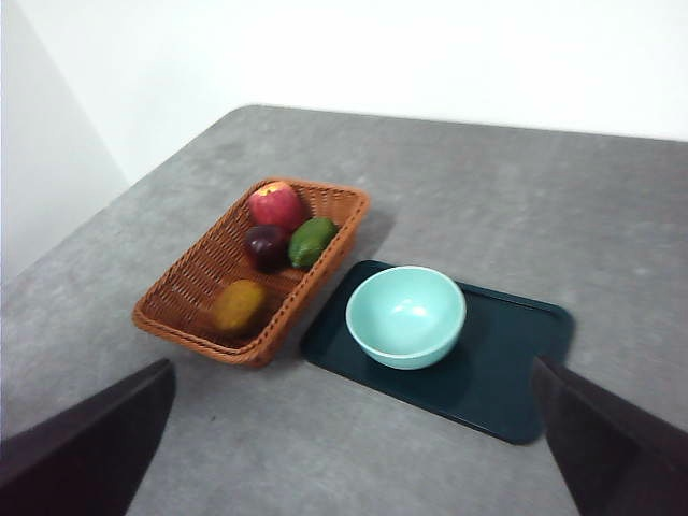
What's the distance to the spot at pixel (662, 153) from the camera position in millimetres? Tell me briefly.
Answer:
682 mm.
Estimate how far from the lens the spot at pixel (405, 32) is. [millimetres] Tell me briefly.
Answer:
That's 794 mm.
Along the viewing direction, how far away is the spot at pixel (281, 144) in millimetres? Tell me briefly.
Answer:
About 915 mm.
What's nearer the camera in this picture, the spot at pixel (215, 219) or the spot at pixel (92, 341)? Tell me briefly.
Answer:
The spot at pixel (92, 341) is closest.
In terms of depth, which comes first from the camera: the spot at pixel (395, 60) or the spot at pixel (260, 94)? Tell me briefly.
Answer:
It's the spot at pixel (395, 60).
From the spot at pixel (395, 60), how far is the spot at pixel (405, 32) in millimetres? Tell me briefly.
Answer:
Just about 54 mm.
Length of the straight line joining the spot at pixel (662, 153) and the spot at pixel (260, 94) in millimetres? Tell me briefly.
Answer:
About 748 mm apart.
